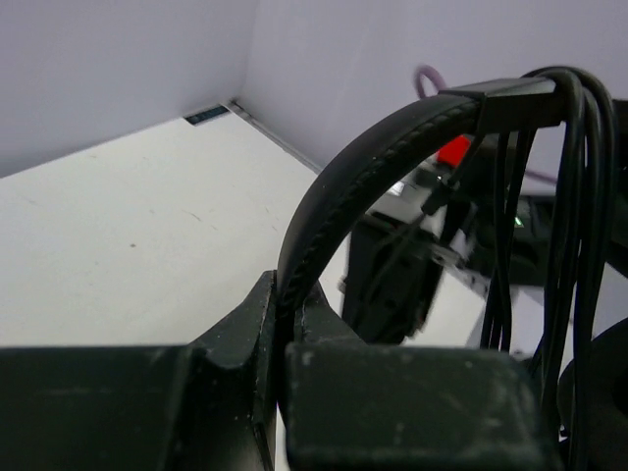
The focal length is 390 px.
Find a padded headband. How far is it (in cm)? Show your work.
Position in the image: (385, 154)
Edges: (277, 273), (453, 95)
Span in pixels = √((453 − 277)² + (273 − 95)²) = 250 px
Physical span ≈ 6.7 cm
Distance = focal length × physical span / span in pixels = 390 × 6.7 / 250 = 10.5 cm
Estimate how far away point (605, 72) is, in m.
0.524
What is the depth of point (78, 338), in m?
0.466
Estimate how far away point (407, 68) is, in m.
0.685
